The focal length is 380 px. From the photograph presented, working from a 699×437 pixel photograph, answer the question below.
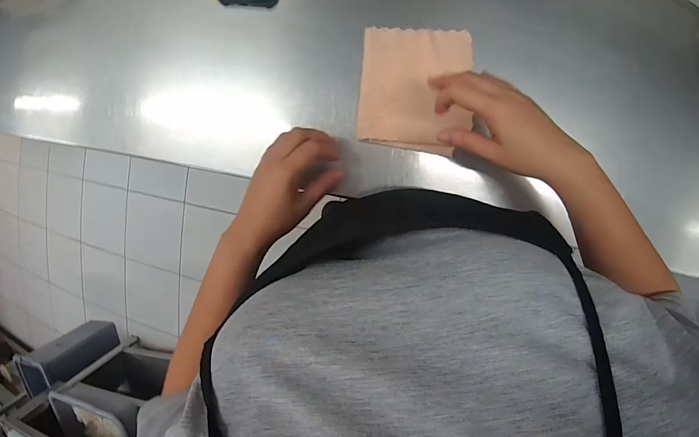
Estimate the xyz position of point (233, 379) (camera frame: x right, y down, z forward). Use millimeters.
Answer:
(-61, 85, 177)

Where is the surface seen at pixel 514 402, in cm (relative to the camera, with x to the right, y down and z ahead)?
(7.3, 8.2, 14.0)

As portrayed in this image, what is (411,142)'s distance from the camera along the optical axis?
41.0 cm

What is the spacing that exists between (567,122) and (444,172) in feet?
1.092

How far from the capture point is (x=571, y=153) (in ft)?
0.865

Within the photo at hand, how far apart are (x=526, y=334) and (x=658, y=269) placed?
215mm

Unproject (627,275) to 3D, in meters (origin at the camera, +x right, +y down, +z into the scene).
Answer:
(0.230, 0.048, 0.245)

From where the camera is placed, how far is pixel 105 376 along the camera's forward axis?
1170 millimetres

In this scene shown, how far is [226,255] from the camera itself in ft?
1.132

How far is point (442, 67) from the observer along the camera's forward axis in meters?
0.393

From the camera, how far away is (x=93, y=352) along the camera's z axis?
3.785ft

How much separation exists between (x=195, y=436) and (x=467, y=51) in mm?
442

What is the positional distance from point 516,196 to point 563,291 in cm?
25.8

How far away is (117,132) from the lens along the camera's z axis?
127.0 cm

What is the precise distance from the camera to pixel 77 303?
153.4cm

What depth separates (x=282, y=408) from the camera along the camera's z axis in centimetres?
16.3
